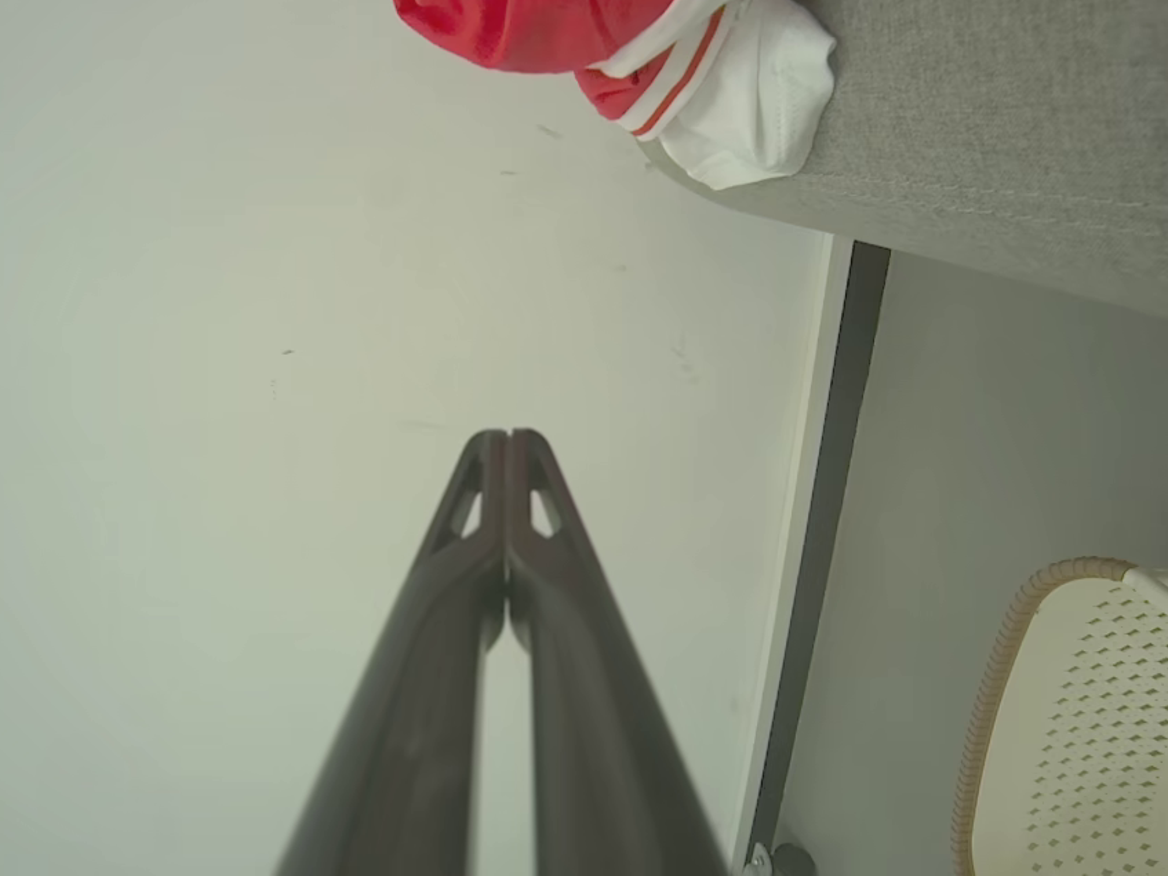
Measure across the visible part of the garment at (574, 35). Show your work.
Actual size ≈ 12.8 cm
Edge pixels: (424, 35), (826, 35)
Apparent size = 826 − 424 = 402 px
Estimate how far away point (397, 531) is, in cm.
71.6
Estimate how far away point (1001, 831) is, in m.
0.45
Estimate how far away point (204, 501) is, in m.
0.67
